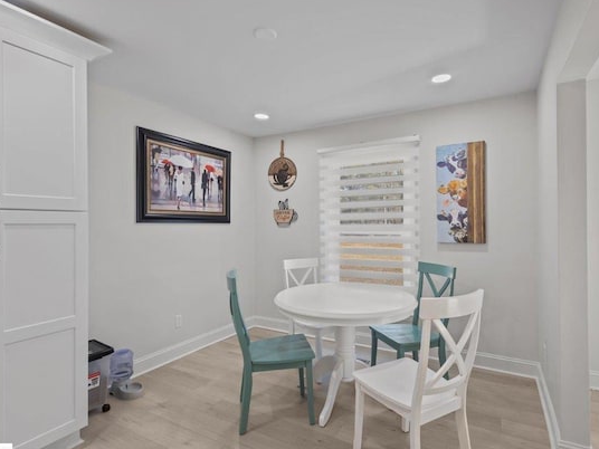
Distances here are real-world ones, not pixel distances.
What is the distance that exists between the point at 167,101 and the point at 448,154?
2.65 m

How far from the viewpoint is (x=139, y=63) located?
2350 millimetres

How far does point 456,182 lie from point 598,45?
1675 mm

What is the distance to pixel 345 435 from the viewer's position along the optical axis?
2009 mm

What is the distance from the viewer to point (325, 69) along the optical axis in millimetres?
2407

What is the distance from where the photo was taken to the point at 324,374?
105 inches

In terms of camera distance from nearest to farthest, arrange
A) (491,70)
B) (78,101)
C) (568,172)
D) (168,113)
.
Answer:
(568,172), (78,101), (491,70), (168,113)

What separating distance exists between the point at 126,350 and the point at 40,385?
2.97 ft

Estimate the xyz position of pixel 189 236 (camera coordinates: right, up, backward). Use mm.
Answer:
(-1123, -119, -3449)

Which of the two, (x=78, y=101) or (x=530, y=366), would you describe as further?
(x=530, y=366)

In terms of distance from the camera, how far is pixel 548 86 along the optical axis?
2.00m

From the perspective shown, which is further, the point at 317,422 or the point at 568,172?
the point at 317,422

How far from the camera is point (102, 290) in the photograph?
273cm

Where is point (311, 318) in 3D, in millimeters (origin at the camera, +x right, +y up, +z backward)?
(76, -579, -2029)

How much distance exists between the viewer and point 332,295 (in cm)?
253

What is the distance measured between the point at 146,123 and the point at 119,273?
1339 millimetres

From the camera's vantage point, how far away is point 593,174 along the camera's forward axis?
8.01ft

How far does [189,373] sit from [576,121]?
10.8 feet

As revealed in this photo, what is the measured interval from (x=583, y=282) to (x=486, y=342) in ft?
4.92

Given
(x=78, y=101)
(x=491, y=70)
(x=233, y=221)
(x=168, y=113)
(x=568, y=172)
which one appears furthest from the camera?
(x=233, y=221)

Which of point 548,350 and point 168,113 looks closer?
point 548,350

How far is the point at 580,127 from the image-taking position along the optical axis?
5.39 feet

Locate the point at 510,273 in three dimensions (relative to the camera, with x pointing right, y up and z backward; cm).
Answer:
(184, -42, -280)
